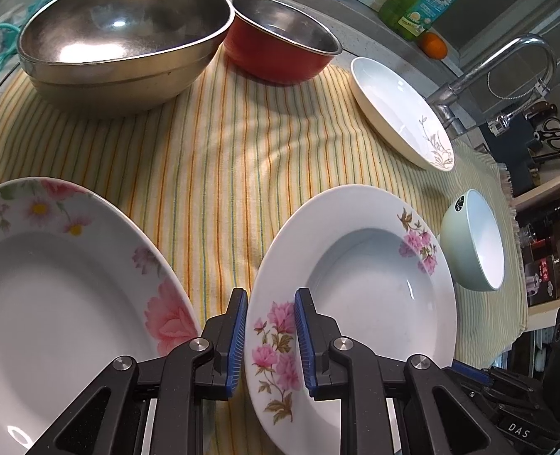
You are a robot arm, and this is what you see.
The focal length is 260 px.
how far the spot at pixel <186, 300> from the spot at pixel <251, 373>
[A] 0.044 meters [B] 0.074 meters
A
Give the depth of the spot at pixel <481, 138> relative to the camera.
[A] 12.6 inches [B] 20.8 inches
B
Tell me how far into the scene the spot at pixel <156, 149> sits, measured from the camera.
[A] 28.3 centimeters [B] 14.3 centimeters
B
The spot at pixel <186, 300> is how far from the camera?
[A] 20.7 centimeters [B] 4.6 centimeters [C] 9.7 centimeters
C
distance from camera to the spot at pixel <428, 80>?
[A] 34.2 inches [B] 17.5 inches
B
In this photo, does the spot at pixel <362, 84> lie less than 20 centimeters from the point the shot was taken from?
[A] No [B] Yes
A
